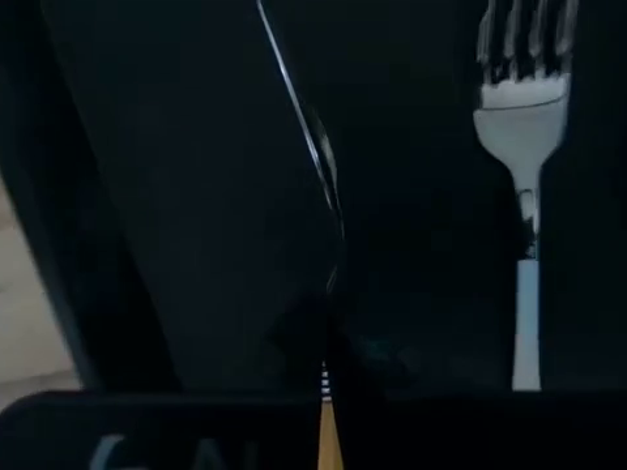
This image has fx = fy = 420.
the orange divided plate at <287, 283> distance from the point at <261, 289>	Can't see any orange divided plate
